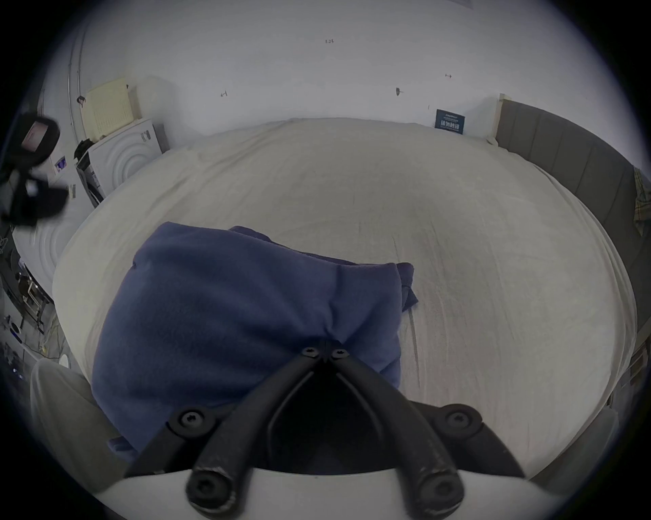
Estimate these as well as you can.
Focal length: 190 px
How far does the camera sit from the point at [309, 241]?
18.3 centimeters

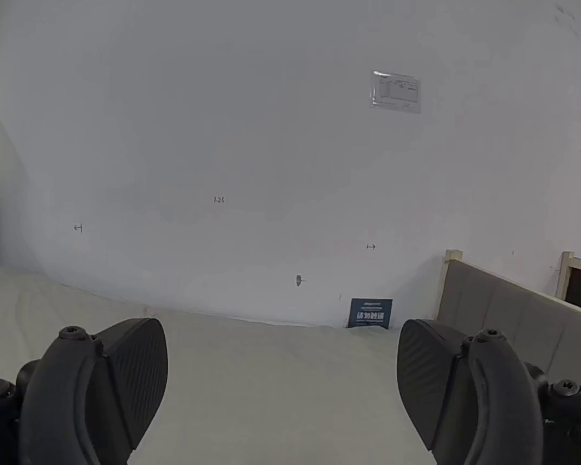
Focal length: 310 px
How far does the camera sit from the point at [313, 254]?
120.1 centimeters

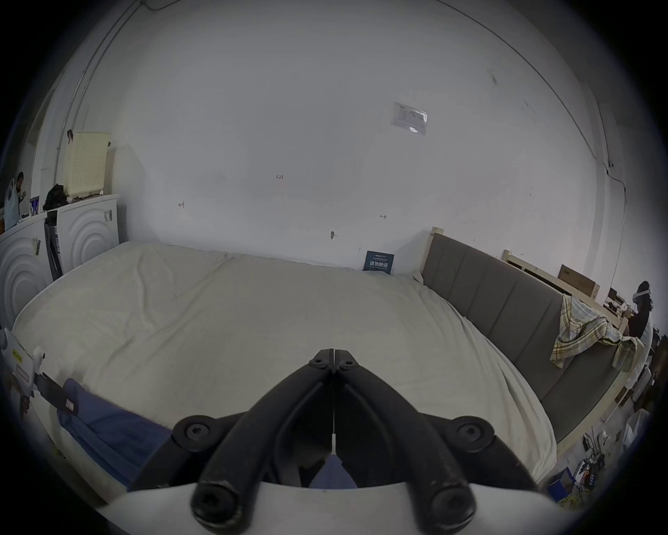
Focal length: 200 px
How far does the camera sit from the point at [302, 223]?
108.2 centimeters

